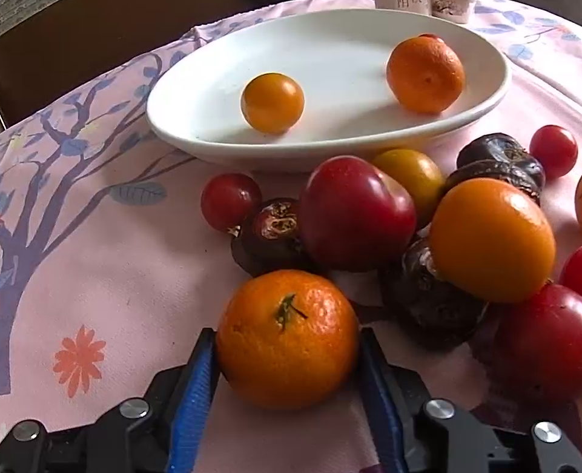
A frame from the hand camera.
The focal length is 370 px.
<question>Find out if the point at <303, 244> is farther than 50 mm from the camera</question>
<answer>Yes</answer>
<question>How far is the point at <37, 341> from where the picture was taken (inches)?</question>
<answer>6 in</answer>
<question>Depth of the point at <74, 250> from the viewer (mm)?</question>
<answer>195 mm</answer>
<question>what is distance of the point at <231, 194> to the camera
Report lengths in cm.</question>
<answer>17 cm</answer>
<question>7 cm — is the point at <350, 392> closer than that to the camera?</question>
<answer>No</answer>
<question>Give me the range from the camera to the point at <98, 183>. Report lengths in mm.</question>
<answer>236 mm</answer>
